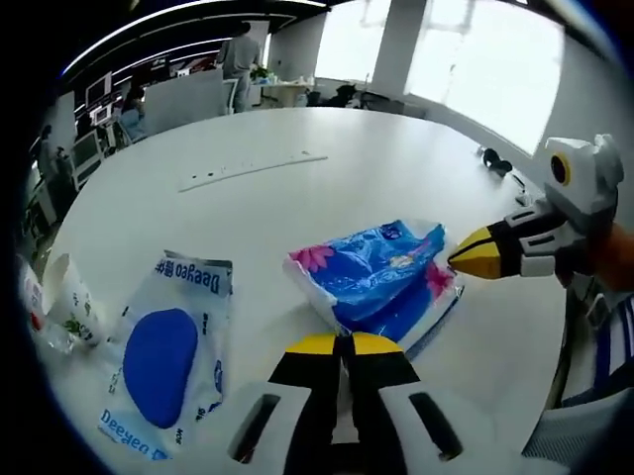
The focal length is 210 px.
the spot at pixel (220, 359) camera distance (cm):
13
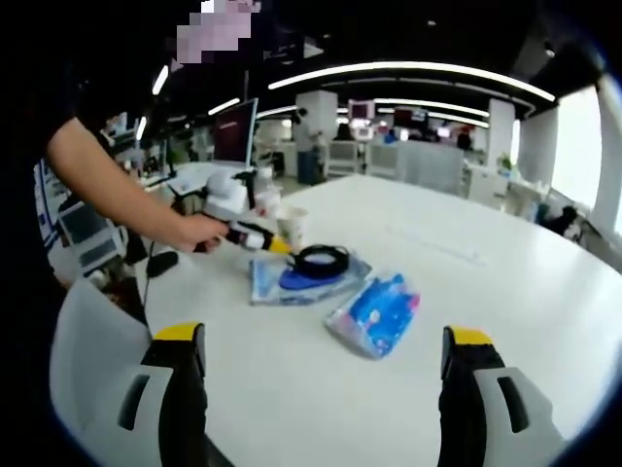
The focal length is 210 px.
the spot at pixel (236, 132) camera distance (cm):
63
